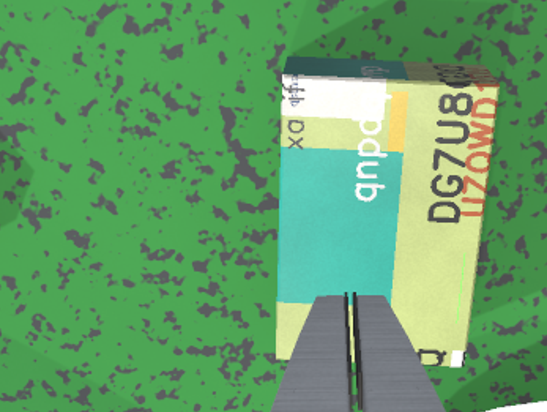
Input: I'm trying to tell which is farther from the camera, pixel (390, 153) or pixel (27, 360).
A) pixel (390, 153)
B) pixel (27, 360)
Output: B)
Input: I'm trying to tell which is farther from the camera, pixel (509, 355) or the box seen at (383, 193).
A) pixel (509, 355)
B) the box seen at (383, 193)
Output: A)
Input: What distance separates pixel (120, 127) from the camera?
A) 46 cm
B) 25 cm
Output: B)
